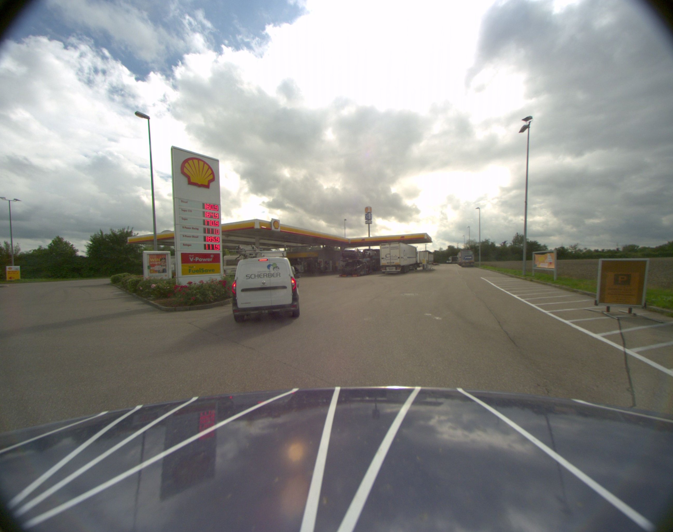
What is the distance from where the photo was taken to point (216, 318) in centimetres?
823

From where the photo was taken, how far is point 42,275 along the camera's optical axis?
39.6m

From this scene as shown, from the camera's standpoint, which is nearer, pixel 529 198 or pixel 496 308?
pixel 496 308

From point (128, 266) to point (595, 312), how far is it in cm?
6383

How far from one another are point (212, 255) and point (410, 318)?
32.9 feet

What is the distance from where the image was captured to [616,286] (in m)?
6.09

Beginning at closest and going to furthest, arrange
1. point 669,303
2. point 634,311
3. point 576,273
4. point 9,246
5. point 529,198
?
point 634,311, point 669,303, point 576,273, point 529,198, point 9,246

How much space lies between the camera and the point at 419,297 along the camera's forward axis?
35.0 feet

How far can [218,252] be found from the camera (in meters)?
12.2

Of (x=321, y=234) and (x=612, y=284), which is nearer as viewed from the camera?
(x=612, y=284)

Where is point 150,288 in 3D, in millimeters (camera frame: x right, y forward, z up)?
(-9861, 12660, -1199)

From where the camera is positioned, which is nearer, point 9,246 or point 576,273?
point 576,273

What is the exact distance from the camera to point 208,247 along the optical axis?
11.9m

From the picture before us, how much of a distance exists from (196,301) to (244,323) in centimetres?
366

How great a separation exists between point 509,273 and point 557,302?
17239 millimetres

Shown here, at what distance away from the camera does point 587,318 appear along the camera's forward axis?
6434mm

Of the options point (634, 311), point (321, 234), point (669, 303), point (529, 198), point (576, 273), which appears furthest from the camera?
point (321, 234)

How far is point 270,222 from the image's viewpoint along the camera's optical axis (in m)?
23.3

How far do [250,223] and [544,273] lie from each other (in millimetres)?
26109

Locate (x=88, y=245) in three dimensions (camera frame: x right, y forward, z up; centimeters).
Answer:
(-4589, 4439, 377)

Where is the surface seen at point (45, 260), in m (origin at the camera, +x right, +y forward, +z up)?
(-48.62, 40.14, 0.93)

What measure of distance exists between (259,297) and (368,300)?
17.5 ft

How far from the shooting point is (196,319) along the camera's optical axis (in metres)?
8.17
